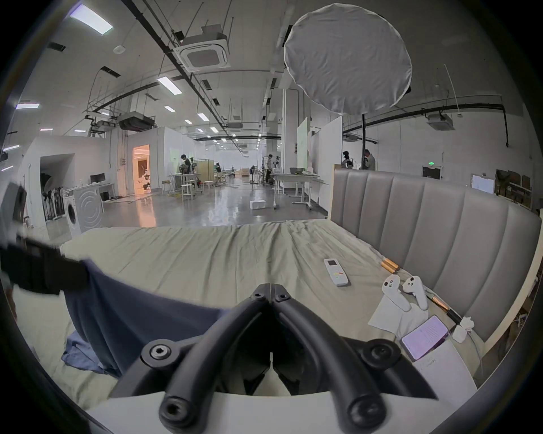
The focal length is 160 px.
nearer the camera? the spot at [237, 142] or the spot at [308, 82]
[A] the spot at [308, 82]
[B] the spot at [237, 142]
A
nearer the camera? the spot at [243, 103] or the spot at [337, 213]
[A] the spot at [337, 213]
[B] the spot at [243, 103]
A
Report the depth value at the spot at [135, 211].
[A] 1343 cm
[B] 656 cm
[C] 320 cm
[D] 2752 cm
C
Estimate depth: the spot at [199, 210].
[A] 673 cm
[B] 328 cm
B
